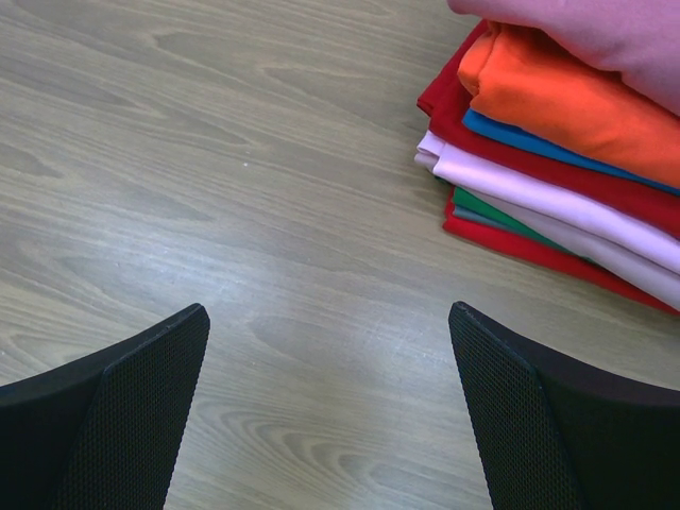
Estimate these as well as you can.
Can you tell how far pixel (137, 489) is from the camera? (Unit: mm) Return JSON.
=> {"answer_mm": 98}
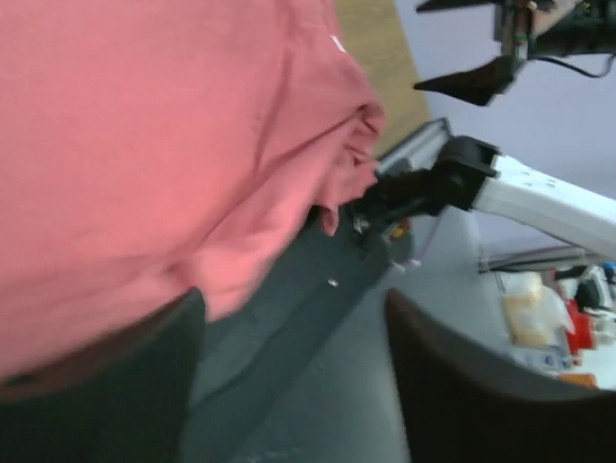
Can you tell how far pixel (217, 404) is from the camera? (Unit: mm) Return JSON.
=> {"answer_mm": 355}
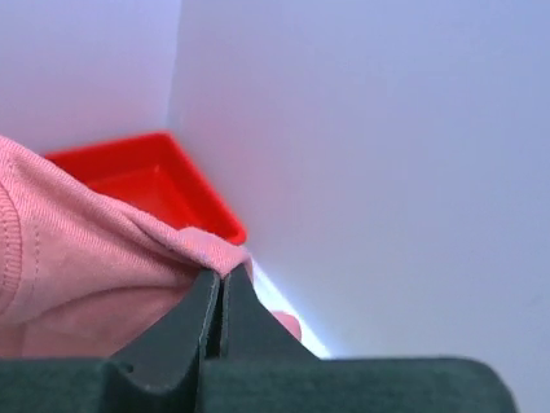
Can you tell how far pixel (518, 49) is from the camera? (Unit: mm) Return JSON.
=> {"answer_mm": 434}
